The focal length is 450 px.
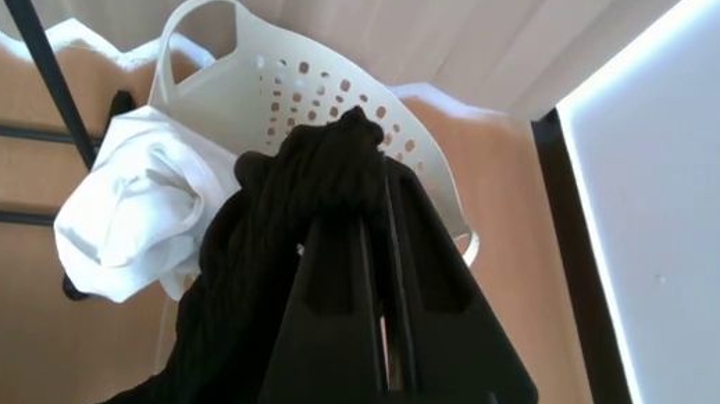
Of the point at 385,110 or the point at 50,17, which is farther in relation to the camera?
the point at 50,17

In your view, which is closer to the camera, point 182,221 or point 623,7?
point 182,221

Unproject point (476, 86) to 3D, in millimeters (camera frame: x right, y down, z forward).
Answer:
(271, -270, 1067)

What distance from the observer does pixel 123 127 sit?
49.8 cm

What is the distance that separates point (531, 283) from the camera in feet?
3.252

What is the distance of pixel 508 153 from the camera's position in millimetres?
1136

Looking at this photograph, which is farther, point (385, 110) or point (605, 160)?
point (605, 160)

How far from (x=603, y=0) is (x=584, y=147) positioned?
0.320 metres

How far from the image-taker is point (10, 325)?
672 mm

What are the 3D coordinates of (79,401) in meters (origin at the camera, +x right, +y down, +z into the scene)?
(-0.421, 0.302, 0.661)

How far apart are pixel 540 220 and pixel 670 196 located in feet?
0.940

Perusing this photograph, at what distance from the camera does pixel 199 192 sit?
1.569 ft

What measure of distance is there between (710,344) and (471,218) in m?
0.453

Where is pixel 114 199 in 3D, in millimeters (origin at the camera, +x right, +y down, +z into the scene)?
(-280, -3, 503)

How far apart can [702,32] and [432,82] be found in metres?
0.499

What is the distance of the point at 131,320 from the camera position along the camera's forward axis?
72.6 cm

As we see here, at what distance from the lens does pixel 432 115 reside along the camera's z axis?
111.7 centimetres

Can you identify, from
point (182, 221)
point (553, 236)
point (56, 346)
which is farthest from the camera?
point (553, 236)

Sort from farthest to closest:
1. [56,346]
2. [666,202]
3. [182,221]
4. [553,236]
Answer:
[553,236] > [666,202] > [56,346] > [182,221]

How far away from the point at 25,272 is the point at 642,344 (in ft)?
3.549

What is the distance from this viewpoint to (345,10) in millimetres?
843

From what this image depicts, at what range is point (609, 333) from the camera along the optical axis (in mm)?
919

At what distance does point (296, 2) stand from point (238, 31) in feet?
0.875
